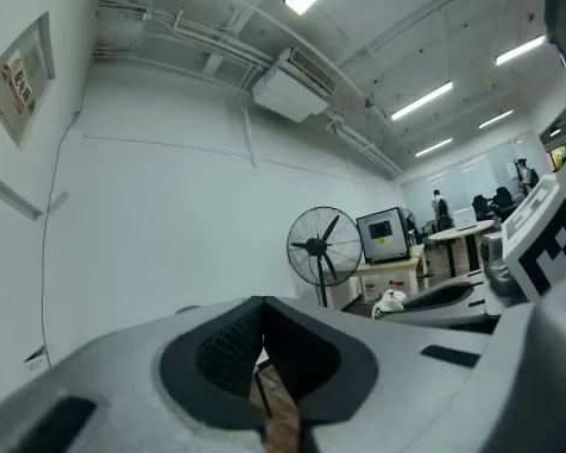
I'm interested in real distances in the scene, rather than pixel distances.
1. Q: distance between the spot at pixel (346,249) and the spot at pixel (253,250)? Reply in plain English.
The distance is about 0.91 m.
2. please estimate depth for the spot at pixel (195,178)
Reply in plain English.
The camera is 1.49 m from the spot at pixel (195,178).
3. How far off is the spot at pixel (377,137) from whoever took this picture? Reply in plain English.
Maybe 4.76 m.
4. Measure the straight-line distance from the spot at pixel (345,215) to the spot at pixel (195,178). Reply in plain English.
Roughly 1.47 m in a straight line.
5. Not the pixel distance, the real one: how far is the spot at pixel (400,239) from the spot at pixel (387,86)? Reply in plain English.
Straight line: 3.08 m.
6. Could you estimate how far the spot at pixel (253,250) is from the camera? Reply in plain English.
Maybe 1.75 m.
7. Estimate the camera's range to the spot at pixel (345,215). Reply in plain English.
The camera is 1.73 m from the spot at pixel (345,215).
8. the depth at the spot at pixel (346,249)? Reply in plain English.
Approximately 1.74 m.
